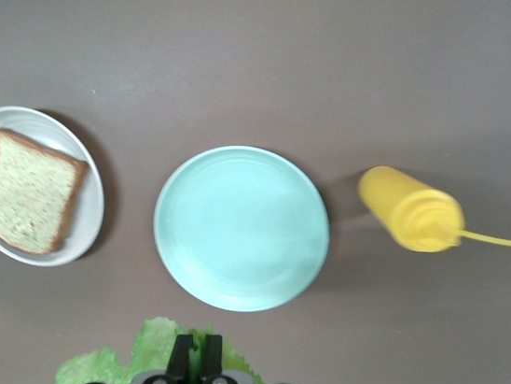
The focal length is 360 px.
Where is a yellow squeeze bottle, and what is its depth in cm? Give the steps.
Location: (421, 217)
Edges: (422, 250), (448, 194)
Size in the image = sqrt((448 - 422)^2 + (250 - 194)^2) = 62 px
Physical size ≈ 4.5 cm
Depth = focal length * physical size / size in the image = 360 * 4.5 / 62 = 26.1 cm
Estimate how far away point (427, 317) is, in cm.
43.3
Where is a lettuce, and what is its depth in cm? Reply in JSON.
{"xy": [101, 366], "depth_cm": 17.9}
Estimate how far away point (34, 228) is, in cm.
45.6
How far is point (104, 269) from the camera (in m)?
0.488
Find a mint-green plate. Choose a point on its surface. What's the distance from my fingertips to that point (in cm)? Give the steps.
Where the fingertips would meet: at (200, 357), depth ≈ 16.4 cm
Mint-green plate: at (241, 233), depth ≈ 43.2 cm
Ahead = object depth - fingertip depth = 43.2 - 16.4 = 26.8 cm
Right of the fingertips ≈ 3.2 cm
Down from the fingertips ≈ -5.1 cm
Total distance = sqrt(ahead^2 + right^2 + down^2) = sqrt(26.8^2 + 3.2^2 + (-5.1)^2) = 27.5 cm
